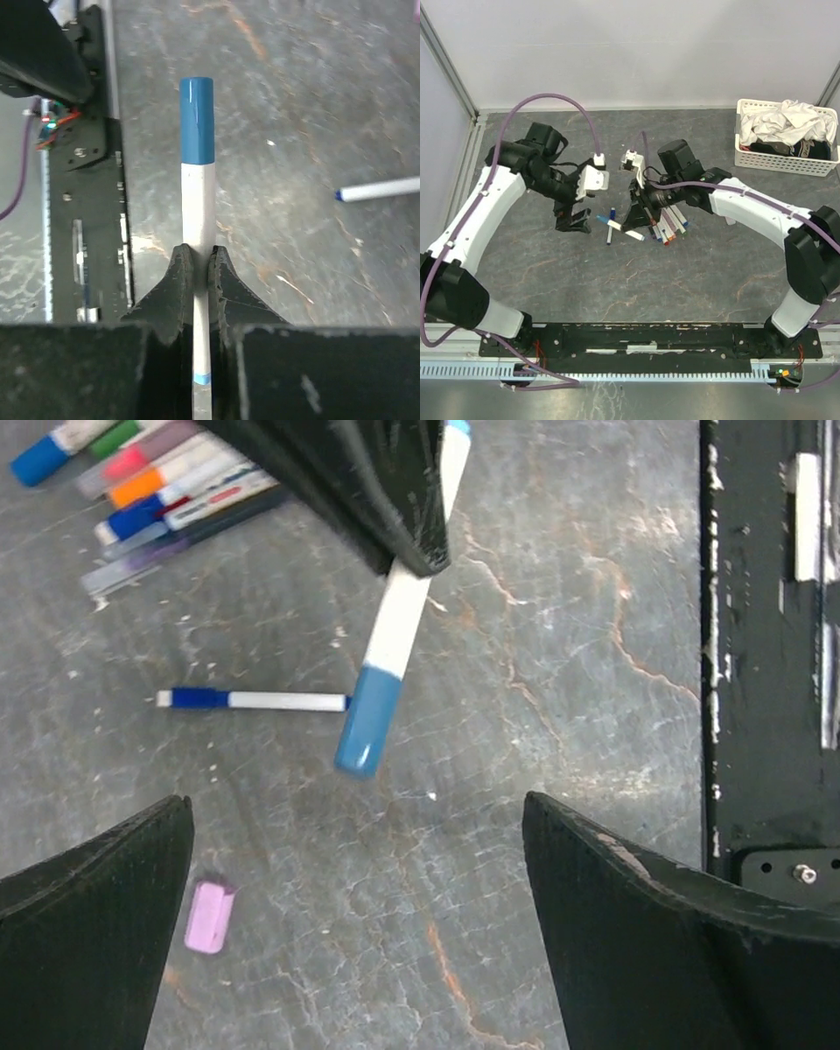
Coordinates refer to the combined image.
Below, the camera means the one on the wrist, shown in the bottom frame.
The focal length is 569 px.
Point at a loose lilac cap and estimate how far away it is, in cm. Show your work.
Location: (208, 917)
Edge pixels: (201, 953), (217, 879)
Span in pixels = √((217 − 201)² + (953 − 879)²) = 76 px
True span ≈ 4.6 cm
Depth = focal length × true span ÷ span in pixels = 569 × 4.6 ÷ 76 = 34.4 cm
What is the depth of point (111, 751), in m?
0.341
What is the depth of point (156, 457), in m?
0.308
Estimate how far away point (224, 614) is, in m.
0.332
